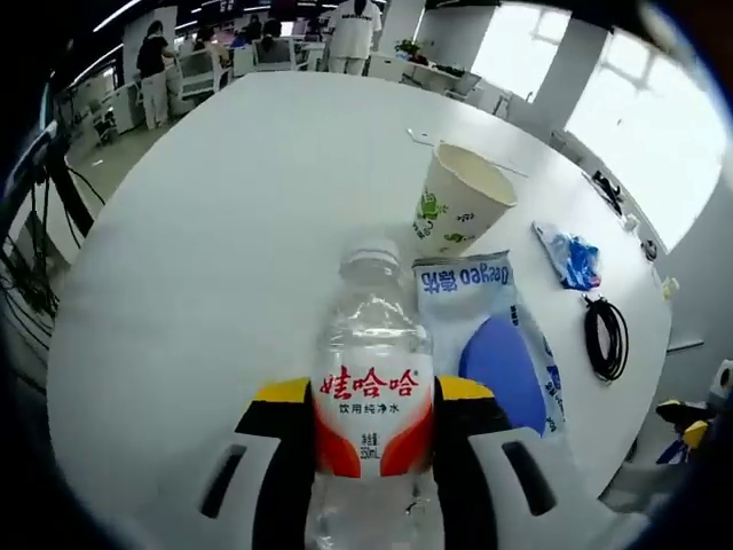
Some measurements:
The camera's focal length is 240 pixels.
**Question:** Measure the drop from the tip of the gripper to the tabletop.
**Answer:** 1.9 cm

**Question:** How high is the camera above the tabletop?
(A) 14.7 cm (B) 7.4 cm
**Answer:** A

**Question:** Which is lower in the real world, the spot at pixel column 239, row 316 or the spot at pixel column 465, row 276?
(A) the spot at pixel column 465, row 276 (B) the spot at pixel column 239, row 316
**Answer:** B

